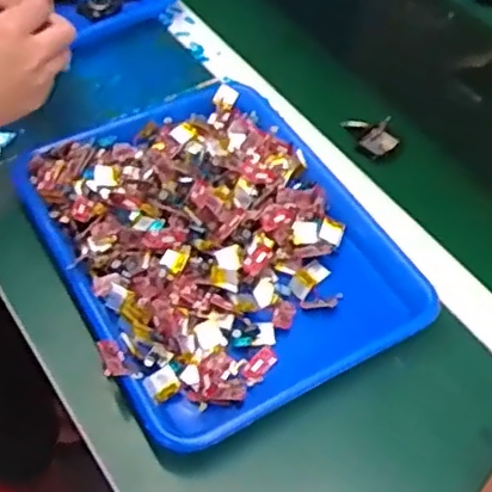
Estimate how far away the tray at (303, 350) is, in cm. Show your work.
Endpoints: (125, 115), (285, 405)
Actual size ≈ 28.1 cm
Apparent size = √((285 - 125)² + (405 - 115)²) = 331 px
Focal length ≈ 710 px
Depth = focal length × actual size / apparent size = 710 × 28.1 / 331 = 60.3 cm
